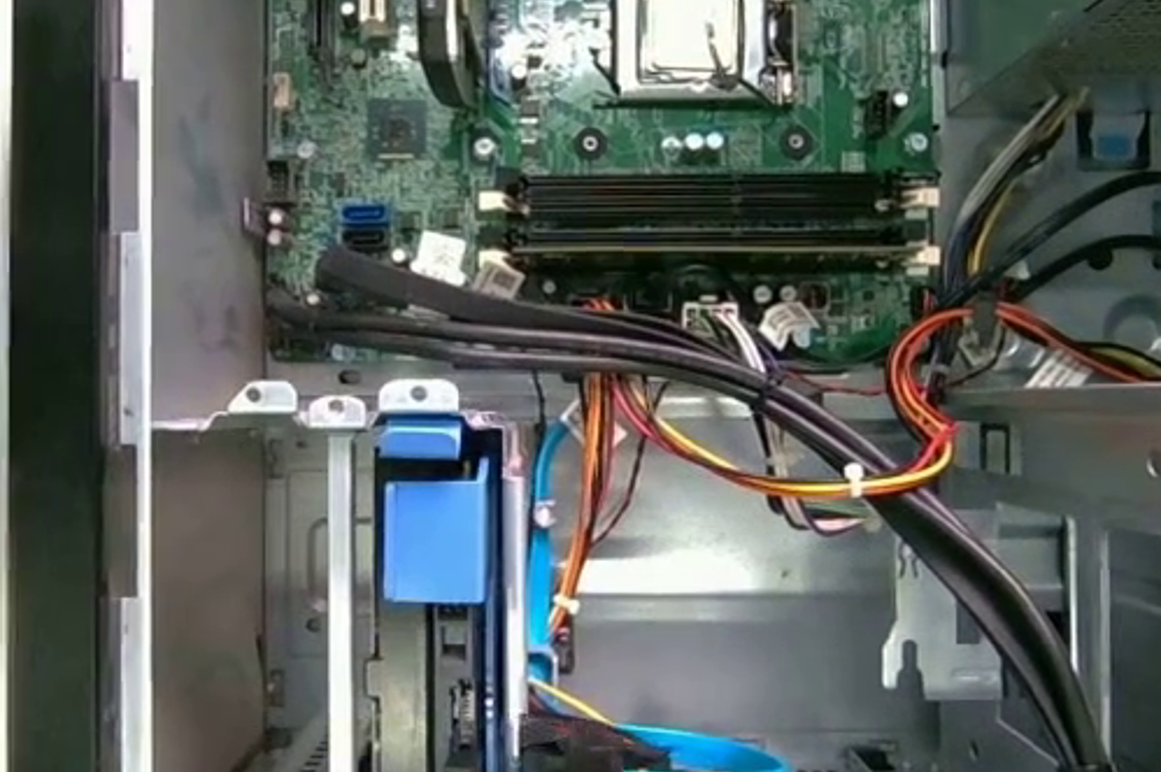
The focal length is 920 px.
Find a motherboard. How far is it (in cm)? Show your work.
Location: (613, 63)
Edge pixels: (266, 94), (929, 94)
Size in pixels = 929 - 266 = 663 px
Physical size ≈ 24.4 cm
Distance = focal length × physical size / size in pixels = 920 × 24.4 / 663 = 33.9 cm
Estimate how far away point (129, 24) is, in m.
0.19
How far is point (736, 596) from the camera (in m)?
0.35
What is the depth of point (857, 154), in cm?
33.3
